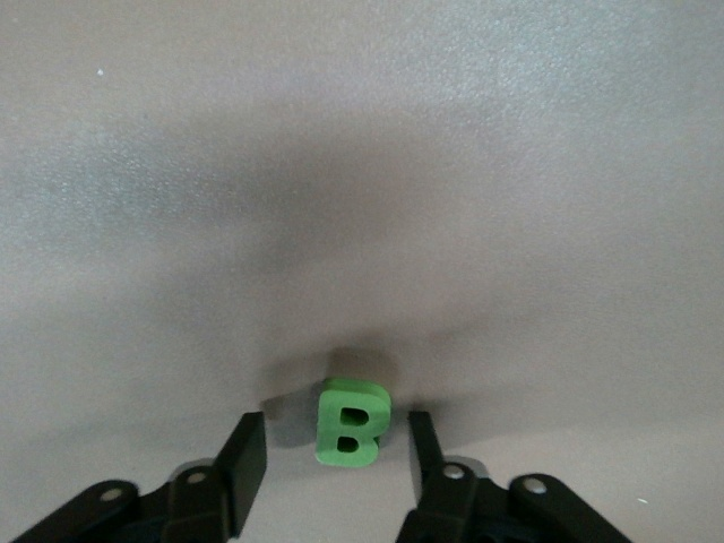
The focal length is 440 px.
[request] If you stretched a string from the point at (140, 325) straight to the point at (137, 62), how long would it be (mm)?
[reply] 83 mm
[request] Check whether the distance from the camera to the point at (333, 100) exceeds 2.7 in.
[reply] Yes
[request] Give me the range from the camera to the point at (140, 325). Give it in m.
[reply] 0.149 m
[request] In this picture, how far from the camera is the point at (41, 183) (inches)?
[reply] 5.3 in
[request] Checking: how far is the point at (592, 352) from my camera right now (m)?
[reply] 0.144 m
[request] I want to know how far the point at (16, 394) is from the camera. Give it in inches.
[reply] 6.3 in
